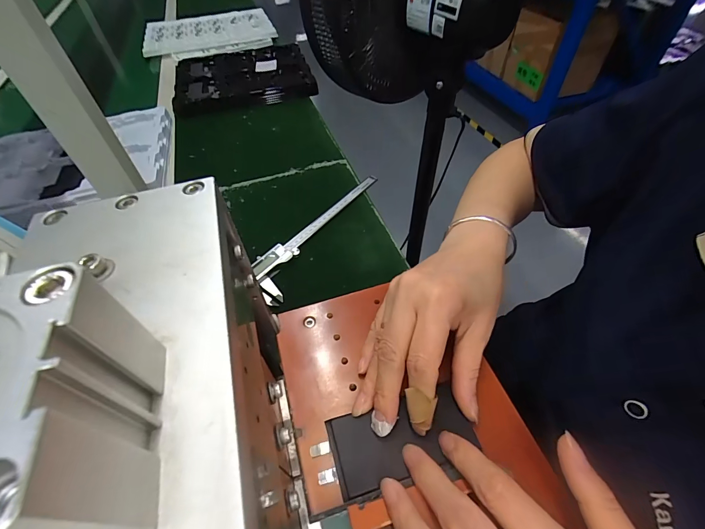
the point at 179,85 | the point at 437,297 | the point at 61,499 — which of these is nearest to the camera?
the point at 61,499

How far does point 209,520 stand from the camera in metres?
0.078

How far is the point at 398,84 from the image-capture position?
55.8 cm

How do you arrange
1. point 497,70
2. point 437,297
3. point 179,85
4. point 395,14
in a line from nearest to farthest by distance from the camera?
point 437,297
point 395,14
point 179,85
point 497,70

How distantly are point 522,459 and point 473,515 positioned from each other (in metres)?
0.072

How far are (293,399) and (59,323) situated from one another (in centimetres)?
18.0

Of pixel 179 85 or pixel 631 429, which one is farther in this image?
pixel 179 85

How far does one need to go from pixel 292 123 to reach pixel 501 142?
1.724 meters

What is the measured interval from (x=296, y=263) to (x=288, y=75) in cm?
58.1

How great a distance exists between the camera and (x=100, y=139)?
35.4 centimetres

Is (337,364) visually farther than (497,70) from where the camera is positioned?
No

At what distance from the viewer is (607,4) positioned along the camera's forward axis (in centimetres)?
162.3

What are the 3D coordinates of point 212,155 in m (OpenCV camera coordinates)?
(-0.263, -0.204, 0.629)

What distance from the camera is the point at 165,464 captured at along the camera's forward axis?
3.36 inches

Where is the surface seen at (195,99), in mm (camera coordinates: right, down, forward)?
(-335, -351, 715)

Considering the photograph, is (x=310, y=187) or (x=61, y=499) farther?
(x=310, y=187)

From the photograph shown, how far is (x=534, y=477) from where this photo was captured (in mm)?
194

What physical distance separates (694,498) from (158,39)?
1.355 meters

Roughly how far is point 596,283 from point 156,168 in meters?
0.606

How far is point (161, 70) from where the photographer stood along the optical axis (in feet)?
3.087

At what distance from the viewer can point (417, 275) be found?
213 mm

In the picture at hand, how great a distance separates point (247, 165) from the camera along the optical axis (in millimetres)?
636

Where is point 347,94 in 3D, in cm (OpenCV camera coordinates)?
(-0.8, -30.3, 60.1)
